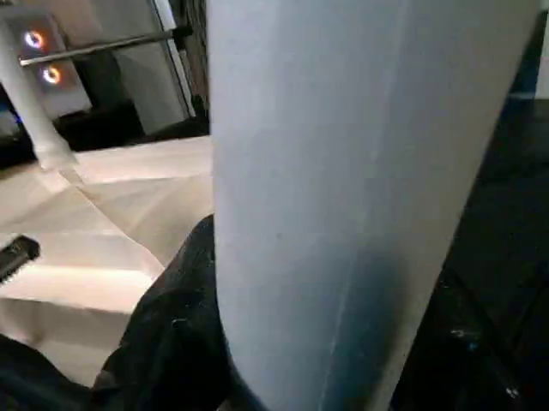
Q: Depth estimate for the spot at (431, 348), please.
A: about 6.6 cm
